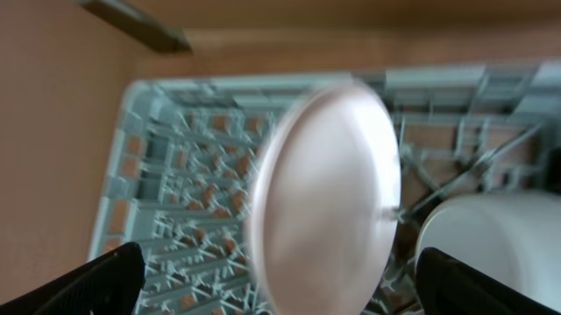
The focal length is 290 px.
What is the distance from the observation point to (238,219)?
1.270 ft

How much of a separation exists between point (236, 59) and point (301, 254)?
0.36m

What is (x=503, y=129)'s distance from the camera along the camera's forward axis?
0.25 m

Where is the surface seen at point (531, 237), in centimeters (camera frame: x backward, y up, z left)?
(-15.9, -4.5, -14.1)

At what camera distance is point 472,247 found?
0.584 ft

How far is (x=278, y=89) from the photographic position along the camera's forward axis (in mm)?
295

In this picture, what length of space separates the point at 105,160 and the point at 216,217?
1.002 ft

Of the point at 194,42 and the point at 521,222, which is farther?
the point at 194,42

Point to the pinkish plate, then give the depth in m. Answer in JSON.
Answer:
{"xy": [324, 192], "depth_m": 0.240}

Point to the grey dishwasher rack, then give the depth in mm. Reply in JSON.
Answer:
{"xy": [158, 175], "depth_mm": 448}

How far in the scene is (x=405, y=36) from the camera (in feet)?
1.10

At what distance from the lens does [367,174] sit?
0.852 feet

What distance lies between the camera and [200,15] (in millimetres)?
470

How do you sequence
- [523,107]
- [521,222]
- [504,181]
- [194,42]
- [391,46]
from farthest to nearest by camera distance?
[194,42], [391,46], [504,181], [523,107], [521,222]

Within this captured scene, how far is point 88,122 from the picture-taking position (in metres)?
0.52

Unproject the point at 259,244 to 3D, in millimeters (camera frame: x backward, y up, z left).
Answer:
(-170, -51, 13)

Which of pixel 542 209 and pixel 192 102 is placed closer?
pixel 542 209

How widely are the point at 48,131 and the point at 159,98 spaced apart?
0.730 ft

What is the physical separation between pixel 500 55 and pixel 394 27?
0.12 meters
